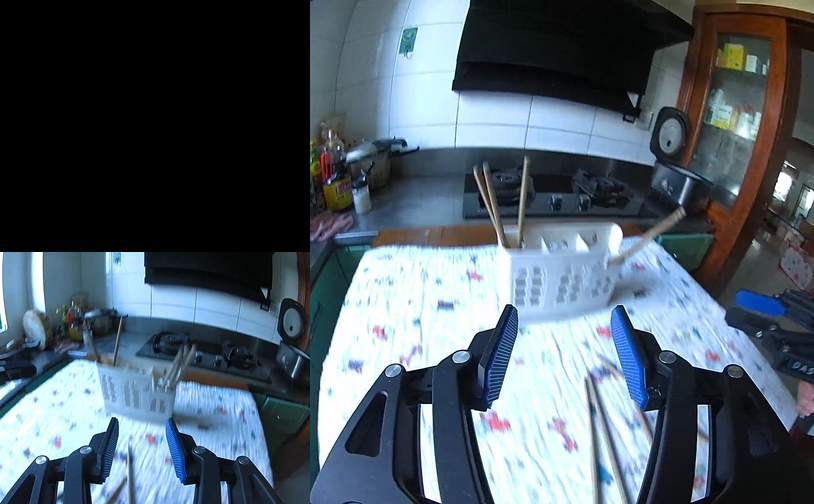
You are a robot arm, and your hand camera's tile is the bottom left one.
Query: What depth does the camera see the surface at 74,286 at? (Unit: centimetres) Reply in plain English.
Result: The camera is separated from the surface at 74,286 by 99.5 cm.
Query: In this picture, how far from the camera is the caddy at pixel 136,393? (Unit: centimetres) Reply in plain English.
Result: The camera sees the caddy at pixel 136,393 at a depth of 33.6 cm.
Query: Camera-to-loose chopstick at pixel 130,482 range? (Unit: centimetres) Reply in plain English.
Result: Relative to the camera, the loose chopstick at pixel 130,482 sits at a depth of 23.5 cm.
Query: Can you tell how far the surface at 169,409 is from the camera? (Unit: centimetres) Reply in plain English.
Result: Looking through the camera, the surface at 169,409 is about 34.5 cm away.
